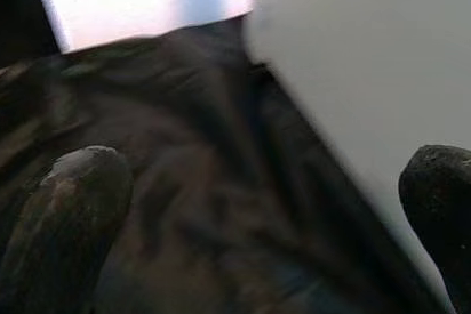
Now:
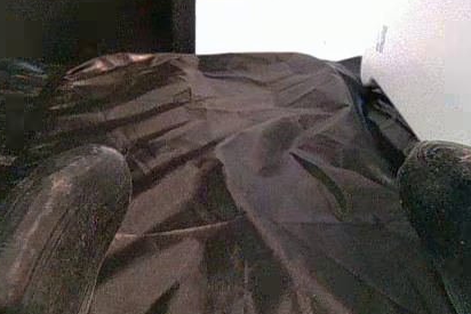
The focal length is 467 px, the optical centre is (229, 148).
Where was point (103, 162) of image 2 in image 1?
on the gripper
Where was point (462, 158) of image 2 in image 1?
on the gripper
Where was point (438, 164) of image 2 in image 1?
on the gripper
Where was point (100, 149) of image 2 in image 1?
on the gripper
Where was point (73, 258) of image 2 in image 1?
on the gripper
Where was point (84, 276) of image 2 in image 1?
on the gripper
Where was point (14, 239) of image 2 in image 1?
on the gripper
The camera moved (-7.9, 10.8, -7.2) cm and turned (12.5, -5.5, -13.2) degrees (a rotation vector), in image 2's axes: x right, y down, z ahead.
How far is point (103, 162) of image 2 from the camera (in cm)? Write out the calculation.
Same point in image 1: it moves with the camera, so can't triangulate
Depth by eye ≈ 8.7 cm
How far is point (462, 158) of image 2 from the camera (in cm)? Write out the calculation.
Same point in image 1: it moves with the camera, so can't triangulate
Depth by eye ≈ 8.3 cm
